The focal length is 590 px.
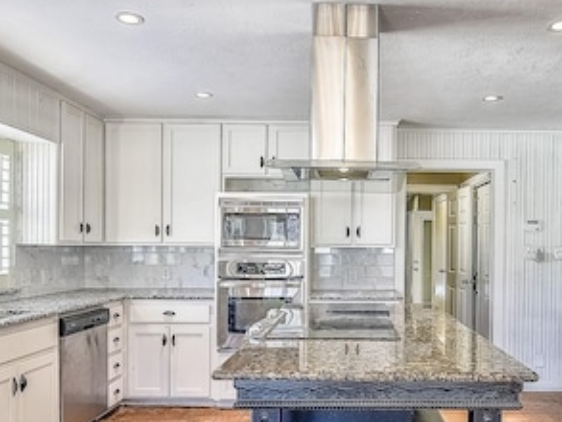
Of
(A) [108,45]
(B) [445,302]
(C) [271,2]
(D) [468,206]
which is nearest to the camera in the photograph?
(C) [271,2]

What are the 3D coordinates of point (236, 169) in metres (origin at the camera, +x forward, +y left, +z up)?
(4.95, 0.34, 0.33)

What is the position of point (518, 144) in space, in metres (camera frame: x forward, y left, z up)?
(5.02, -2.10, 0.58)

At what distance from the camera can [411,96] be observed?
13.2 ft

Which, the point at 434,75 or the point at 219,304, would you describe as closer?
the point at 434,75

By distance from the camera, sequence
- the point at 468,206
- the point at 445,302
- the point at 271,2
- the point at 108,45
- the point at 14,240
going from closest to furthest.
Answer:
1. the point at 271,2
2. the point at 108,45
3. the point at 14,240
4. the point at 468,206
5. the point at 445,302

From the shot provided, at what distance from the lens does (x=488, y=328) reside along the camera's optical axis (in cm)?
505

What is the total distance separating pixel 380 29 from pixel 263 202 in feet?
6.45

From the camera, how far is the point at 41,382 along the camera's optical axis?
346cm

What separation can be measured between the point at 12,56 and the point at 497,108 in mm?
3183

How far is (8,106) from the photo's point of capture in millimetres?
3781

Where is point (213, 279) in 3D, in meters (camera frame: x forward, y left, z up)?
(5.02, 0.54, -0.58)

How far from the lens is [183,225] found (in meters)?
4.97

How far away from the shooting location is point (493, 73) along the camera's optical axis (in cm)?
347

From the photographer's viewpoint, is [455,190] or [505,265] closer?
[505,265]

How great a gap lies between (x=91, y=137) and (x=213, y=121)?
943 mm

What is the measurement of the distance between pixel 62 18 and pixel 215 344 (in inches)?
100

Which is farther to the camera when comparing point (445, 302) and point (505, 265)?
point (445, 302)

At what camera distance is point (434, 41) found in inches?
118

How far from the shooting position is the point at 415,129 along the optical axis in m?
5.07

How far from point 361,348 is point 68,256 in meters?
3.53

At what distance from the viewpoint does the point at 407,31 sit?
2.89 meters

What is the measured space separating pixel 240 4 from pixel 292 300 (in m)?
2.43
